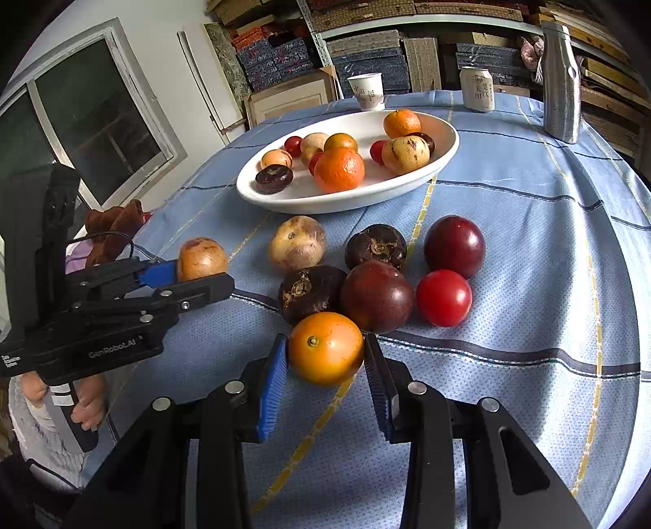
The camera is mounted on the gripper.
Taking depth into account, the small orange fruit at 326,348 and pixel 469,406 are 2.4 inches apart.
In the depth comparison of the small orange fruit at 326,348 and pixel 469,406, the closer one is pixel 469,406.
Seen from the camera, pixel 368,253 lies further off than the red tomato at 444,297 by about 1.4 inches.
Of pixel 491,263 and pixel 435,149, the lower depth value goes to pixel 491,263.
